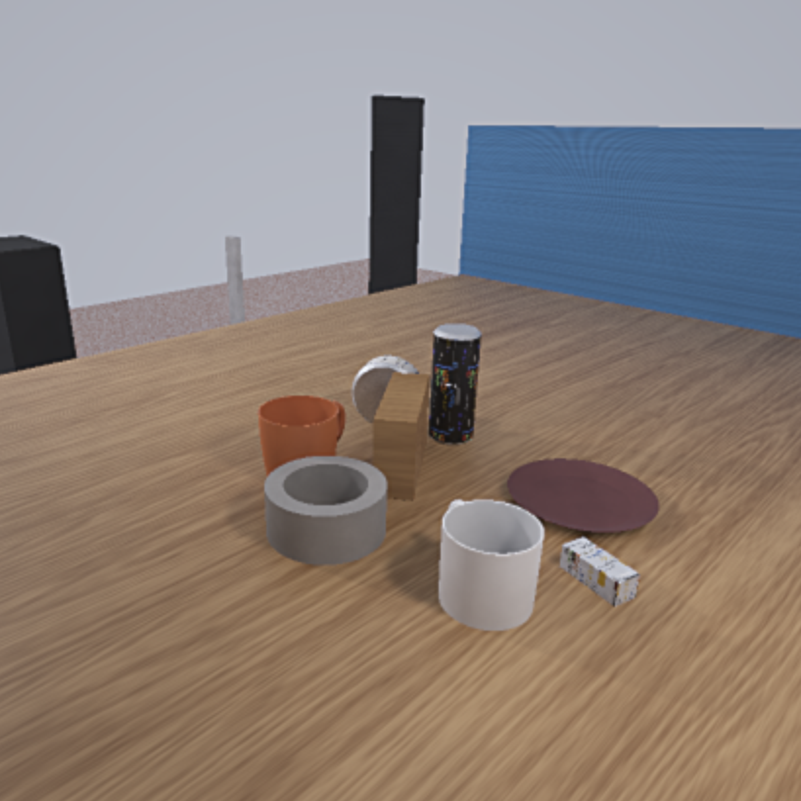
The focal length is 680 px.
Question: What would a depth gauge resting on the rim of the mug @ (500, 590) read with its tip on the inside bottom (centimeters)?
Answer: roughly 6.4 centimeters

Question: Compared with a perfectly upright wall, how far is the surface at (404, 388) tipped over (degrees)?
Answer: roughly 90°

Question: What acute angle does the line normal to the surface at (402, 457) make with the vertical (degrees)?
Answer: roughly 90°

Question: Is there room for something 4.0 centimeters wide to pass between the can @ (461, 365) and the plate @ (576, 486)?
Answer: yes

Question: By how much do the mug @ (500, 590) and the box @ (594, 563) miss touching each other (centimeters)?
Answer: roughly 4.4 centimeters

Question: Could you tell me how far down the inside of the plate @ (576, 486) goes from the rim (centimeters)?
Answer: roughly 1.0 centimeters

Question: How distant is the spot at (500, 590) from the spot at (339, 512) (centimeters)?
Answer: roughly 14.6 centimeters

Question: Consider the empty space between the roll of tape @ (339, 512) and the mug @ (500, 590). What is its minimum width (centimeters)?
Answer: roughly 5.6 centimeters

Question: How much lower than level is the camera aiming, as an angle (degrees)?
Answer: roughly 22°

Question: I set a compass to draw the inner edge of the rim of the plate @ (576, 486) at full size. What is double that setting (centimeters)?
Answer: roughly 14.0 centimeters

